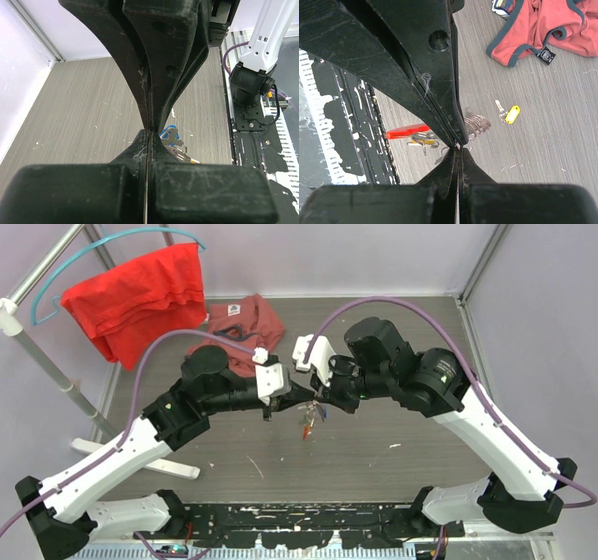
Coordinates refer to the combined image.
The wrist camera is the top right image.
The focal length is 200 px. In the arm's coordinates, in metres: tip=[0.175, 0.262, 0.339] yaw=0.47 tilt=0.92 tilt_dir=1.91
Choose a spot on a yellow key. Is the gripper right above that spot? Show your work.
Yellow key: pixel (512, 114)
Where the gripper would land: (437, 139)
Error right in the image ≈ 0.177 m
Error up in the image ≈ 0.059 m
Image right, in the arm's axes = (cos(yaw), sin(yaw)) = (cos(0.47), sin(0.47)) = (0.892, 0.453)
Image up, in the arm's axes = (-sin(yaw), cos(yaw)) = (-0.453, 0.892)
Move = error right × image right + error up × image up = 0.177 × (0.892, 0.453) + 0.059 × (-0.453, 0.892) = (0.131, 0.133) m
Target = tip + move = (0.175, 0.262) + (0.131, 0.133) = (0.306, 0.395) m
Length of the move = √(0.131² + 0.133²) = 0.187 m
Lined up (within 0.02 m)? 0.187 ≥ 0.02, so no
